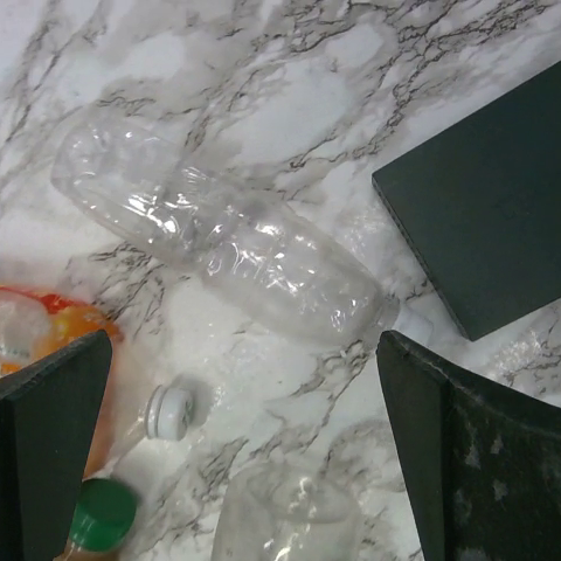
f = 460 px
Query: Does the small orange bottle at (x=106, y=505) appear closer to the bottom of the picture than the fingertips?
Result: yes
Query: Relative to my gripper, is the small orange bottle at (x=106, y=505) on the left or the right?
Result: left
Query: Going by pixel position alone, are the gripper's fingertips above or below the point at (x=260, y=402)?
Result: above
